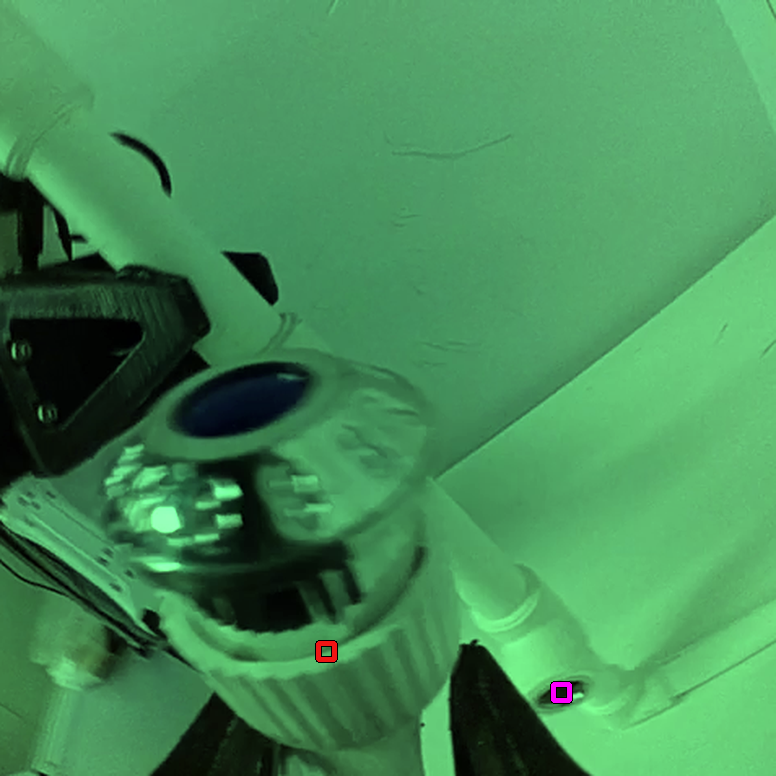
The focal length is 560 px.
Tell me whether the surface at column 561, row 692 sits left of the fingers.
no
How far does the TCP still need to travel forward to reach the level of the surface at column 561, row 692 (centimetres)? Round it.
7 cm forward.
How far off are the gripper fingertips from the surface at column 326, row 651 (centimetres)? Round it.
Roughly 4 cm.
